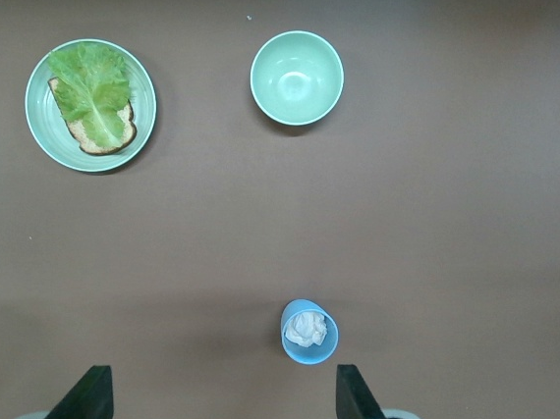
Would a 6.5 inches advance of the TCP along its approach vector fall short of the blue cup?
Yes
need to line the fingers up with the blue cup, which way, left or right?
Right
